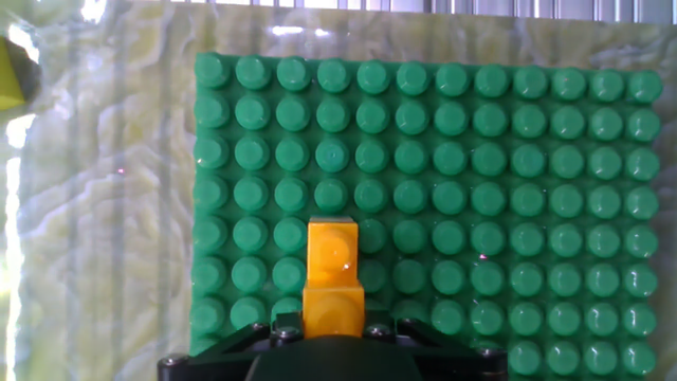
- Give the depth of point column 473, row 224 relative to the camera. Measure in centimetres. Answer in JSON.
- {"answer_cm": 39}
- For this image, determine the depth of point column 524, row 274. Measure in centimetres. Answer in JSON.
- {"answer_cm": 39}
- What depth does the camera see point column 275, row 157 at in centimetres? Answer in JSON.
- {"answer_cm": 38}
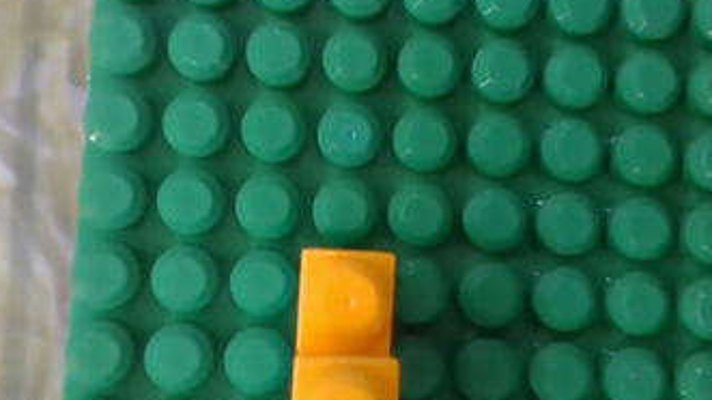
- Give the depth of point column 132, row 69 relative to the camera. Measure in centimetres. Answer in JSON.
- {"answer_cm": 40}
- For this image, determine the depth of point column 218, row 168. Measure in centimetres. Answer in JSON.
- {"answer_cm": 40}
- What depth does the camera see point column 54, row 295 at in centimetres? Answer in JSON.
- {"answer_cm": 45}
